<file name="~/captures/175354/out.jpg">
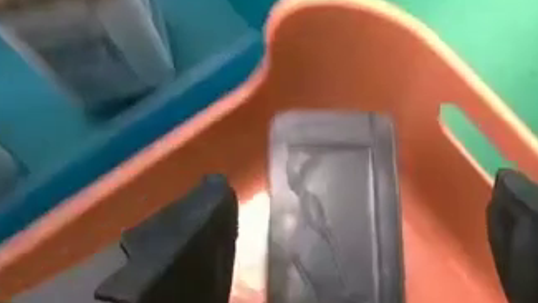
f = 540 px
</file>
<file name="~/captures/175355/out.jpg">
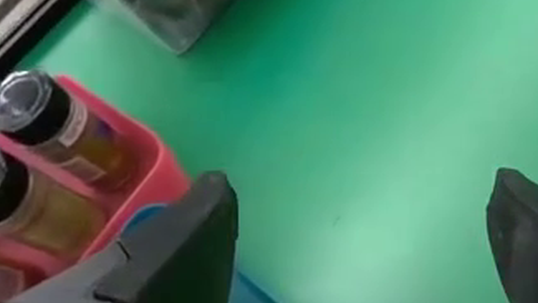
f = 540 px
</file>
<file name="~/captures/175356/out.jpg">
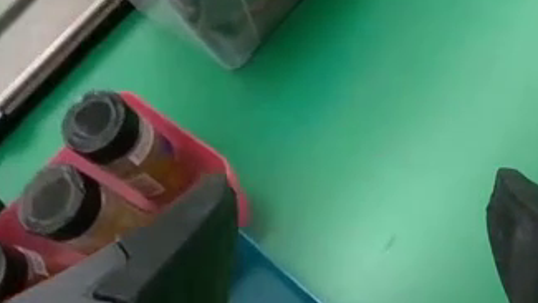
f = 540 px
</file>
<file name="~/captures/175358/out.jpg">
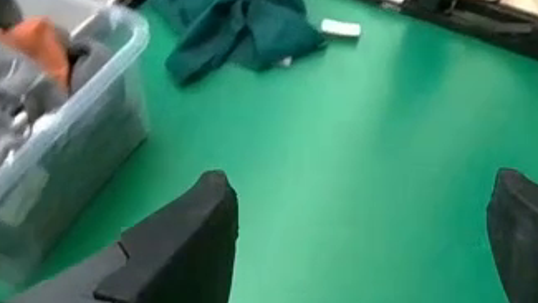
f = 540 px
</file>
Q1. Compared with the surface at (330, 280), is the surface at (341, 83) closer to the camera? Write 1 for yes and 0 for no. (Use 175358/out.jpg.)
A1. 0

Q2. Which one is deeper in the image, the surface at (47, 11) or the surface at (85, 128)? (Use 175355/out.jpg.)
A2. The surface at (47, 11) is further away.

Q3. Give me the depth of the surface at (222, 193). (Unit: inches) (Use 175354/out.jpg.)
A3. I'd estimate 3.7 inches.

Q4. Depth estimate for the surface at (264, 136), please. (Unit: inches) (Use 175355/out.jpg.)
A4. Its depth is about 15.9 inches.

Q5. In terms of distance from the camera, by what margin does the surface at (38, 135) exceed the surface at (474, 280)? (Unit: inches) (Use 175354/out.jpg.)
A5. That's about 1.4 inches.

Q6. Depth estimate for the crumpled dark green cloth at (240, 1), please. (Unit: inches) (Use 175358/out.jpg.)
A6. It's roughly 27.3 inches from the lens.

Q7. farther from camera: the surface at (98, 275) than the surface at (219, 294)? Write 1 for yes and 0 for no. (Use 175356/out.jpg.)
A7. 0

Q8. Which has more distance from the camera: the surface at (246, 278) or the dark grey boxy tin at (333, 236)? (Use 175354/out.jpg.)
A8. The surface at (246, 278) is the more distant one.

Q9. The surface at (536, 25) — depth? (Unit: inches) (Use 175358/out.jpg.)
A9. Estimated at 26.7 inches.

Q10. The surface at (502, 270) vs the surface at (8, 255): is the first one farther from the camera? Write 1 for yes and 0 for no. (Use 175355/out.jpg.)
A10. 0

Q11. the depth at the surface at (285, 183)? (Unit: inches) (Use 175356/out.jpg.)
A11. About 16.3 inches.

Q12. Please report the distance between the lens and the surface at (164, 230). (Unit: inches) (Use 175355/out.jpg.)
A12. That's 3.1 inches.

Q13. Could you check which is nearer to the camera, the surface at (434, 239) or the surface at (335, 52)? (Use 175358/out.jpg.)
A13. It looks like the surface at (434, 239) is nearer.

